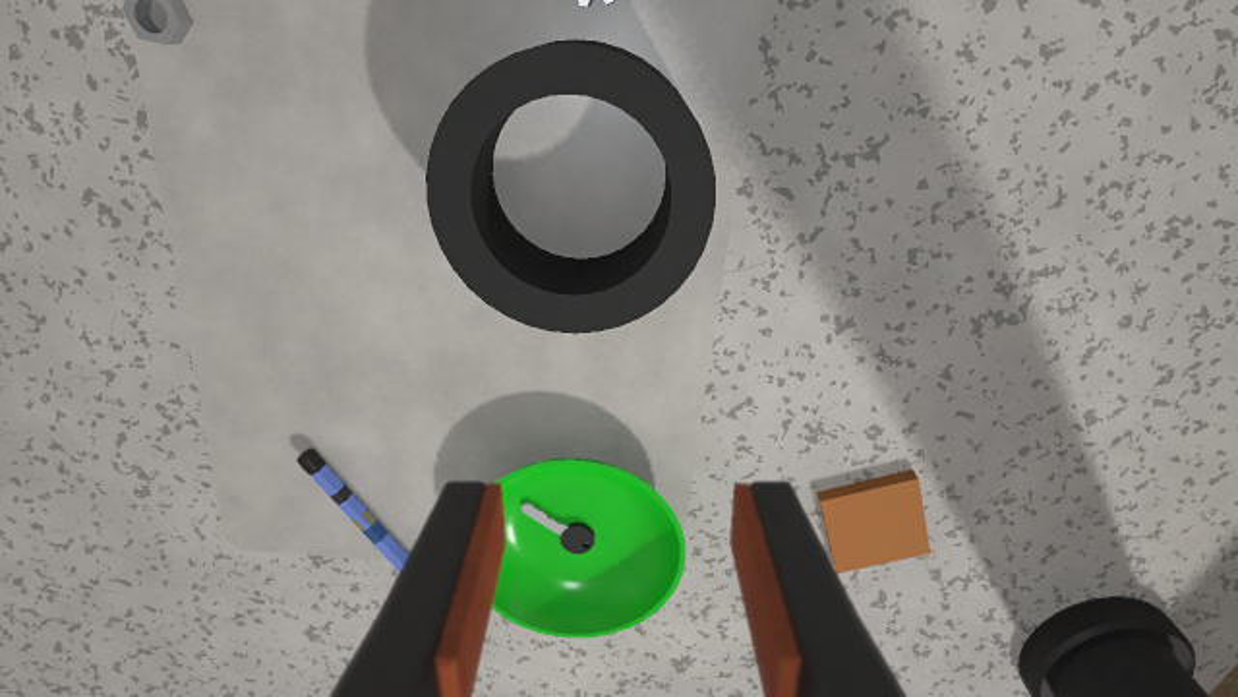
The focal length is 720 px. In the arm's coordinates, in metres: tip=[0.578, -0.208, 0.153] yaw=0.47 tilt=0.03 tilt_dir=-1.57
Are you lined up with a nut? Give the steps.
Nut: pixel (149, 30)
Where the gripper would land: (625, 186)
Offset right in the picture ~ -0.190 m
Offset up in the picture ~ 0.062 m
Picture right, in the arm's axes = (cos(yaw), sin(yaw)) = (cos(0.47), sin(0.47)) = (0.892, 0.453)
Picture up, in the arm's axes = (-sin(yaw), cos(yaw)) = (-0.453, 0.892)
Move = offset right * picture right + offset up * picture up = -0.190 * (0.892, 0.453) + 0.062 * (-0.453, 0.892) = (-0.198, -0.031) m
New position = tip + move = (0.578, -0.208) + (-0.198, -0.031) = (0.380, -0.239) m
Length of the move = sqrt((-0.198)**2 + (-0.031)**2) = 0.200 m
Lined up (within 0.02 m)? 0.200 >= 0.02, so no
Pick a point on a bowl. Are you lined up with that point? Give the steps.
Bowl: pixel (594, 577)
Where the gripper would land: (625, 186)
Offset right in the picture ~ -0.016 m
Offset up in the picture ~ -0.219 m
Picture right, in the arm's axes = (cos(yaw), sin(yaw)) = (cos(0.47), sin(0.47)) = (0.892, 0.453)
Picture up, in the arm's axes = (-sin(yaw), cos(yaw)) = (-0.453, 0.892)
Move = offset right * picture right + offset up * picture up = -0.016 * (0.892, 0.453) + (-0.219) * (-0.453, 0.892) = (0.085, -0.203) m
New position = tip + move = (0.578, -0.208) + (0.085, -0.203) = (0.663, -0.411) m
Length of the move = sqrt(0.085**2 + (-0.203)**2) = 0.220 m
Lined up (within 0.02 m)? 0.220 >= 0.02, so no
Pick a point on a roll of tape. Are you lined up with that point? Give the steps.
Roll of tape: pixel (521, 262)
Where the gripper would land: (625, 186)
Offset right in the picture ~ -0.043 m
Offset up in the picture ~ -0.025 m
Picture right, in the arm's axes = (cos(yaw), sin(yaw)) = (cos(0.47), sin(0.47)) = (0.892, 0.453)
Picture up, in the arm's axes = (-sin(yaw), cos(yaw)) = (-0.453, 0.892)
Move = offset right * picture right + offset up * picture up = -0.043 * (0.892, 0.453) + (-0.025) * (-0.453, 0.892) = (-0.027, -0.042) m
New position = tip + move = (0.578, -0.208) + (-0.027, -0.042) = (0.551, -0.250) m
Length of the move = sqrt((-0.027)**2 + (-0.042)**2) = 0.050 m
Lined up (within 0.02 m)? 0.050 >= 0.02, so no
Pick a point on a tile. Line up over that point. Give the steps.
Tile: pixel (875, 521)
Where the gripper would land: (625, 186)
Offset right in the picture ~ 0.134 m
Offset up in the picture ~ -0.175 m
Picture right, in the arm's axes = (cos(yaw), sin(yaw)) = (cos(0.47), sin(0.47)) = (0.892, 0.453)
Picture up, in the arm's axes = (-sin(yaw), cos(yaw)) = (-0.453, 0.892)
Move = offset right * picture right + offset up * picture up = 0.134 * (0.892, 0.453) + (-0.175) * (-0.453, 0.892) = (0.199, -0.095) m
New position = tip + move = (0.578, -0.208) + (0.199, -0.095) = (0.777, -0.303) m
Length of the move = sqrt(0.199**2 + (-0.095)**2) = 0.221 m
Lined up to begin with (within 0.02 m)? 0.221 >= 0.02, so no
